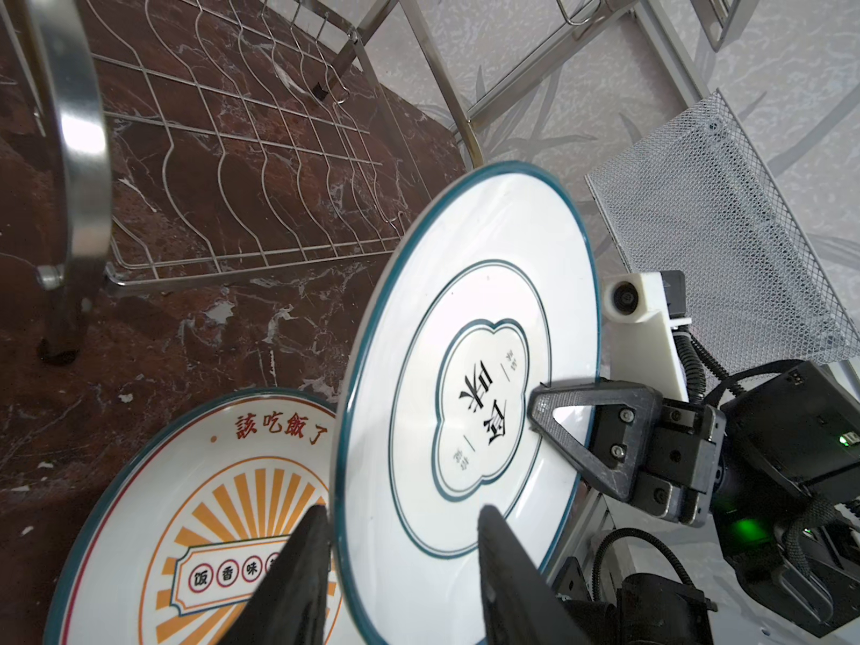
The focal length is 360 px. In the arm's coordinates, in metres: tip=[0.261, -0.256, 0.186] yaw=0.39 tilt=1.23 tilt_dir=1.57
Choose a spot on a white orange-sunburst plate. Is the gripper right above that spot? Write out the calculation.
White orange-sunburst plate: pixel (197, 514)
Spot straight below the gripper: (349, 538)
Error right in the picture ≈ 0.007 m (measured parallel to the ground, though from here the point appears left of the landing spot)
Error up in the picture ≈ 0.021 m
Picture right, in the arm's axes = (cos(yaw), sin(yaw)) = (cos(0.39), sin(0.39)) = (0.925, 0.380)
Picture up, in the arm's axes = (-sin(yaw), cos(yaw)) = (-0.380, 0.925)
Move = error right × picture right + error up × picture up = 0.007 × (0.925, 0.380) + 0.021 × (-0.380, 0.925) = (-0.002, 0.022) m
New position = tip + move = (0.261, -0.256) + (-0.002, 0.022) = (0.259, -0.234) m
Distance to move = √((-0.002)² + 0.022²) = 0.022 m
Lined up (within 0.02 m)? 0.022 ≥ 0.02, so no
